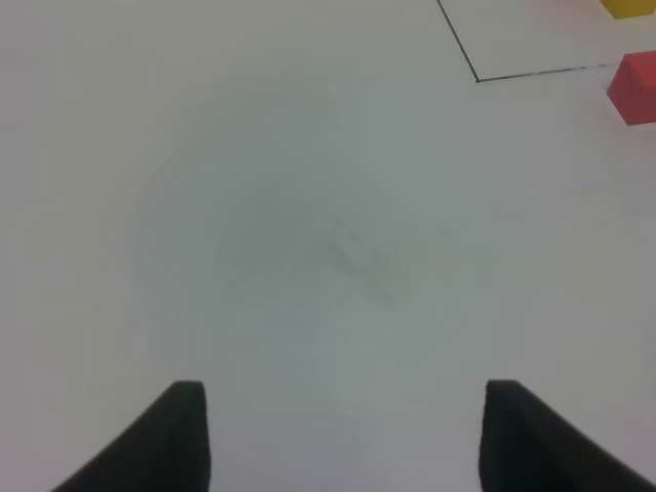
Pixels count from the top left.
The estimated depth of the point at (473, 21) from the camera is 582mm.
The estimated depth of the point at (544, 104) from the camera is 516mm.
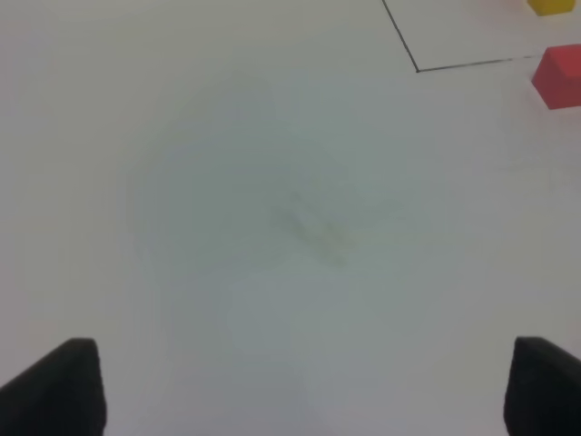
The estimated depth of the point at (414, 305) from the camera is 377mm.
The estimated depth of the point at (358, 266) from the camera is 394mm.
